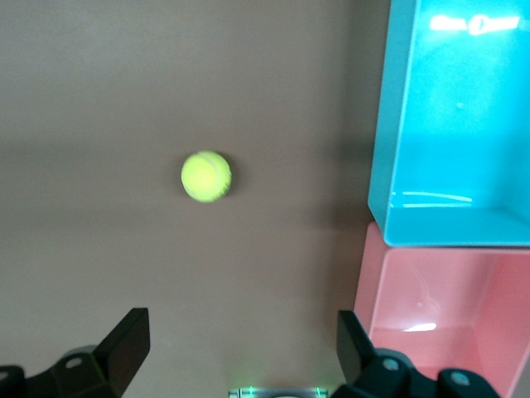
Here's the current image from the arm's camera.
Side to side, the width of the ball is about 66 mm.
The ball seen at (206, 176) and the blue bin seen at (450, 124) sit about 342 mm from each other.
The ball is at a depth of 414 mm.
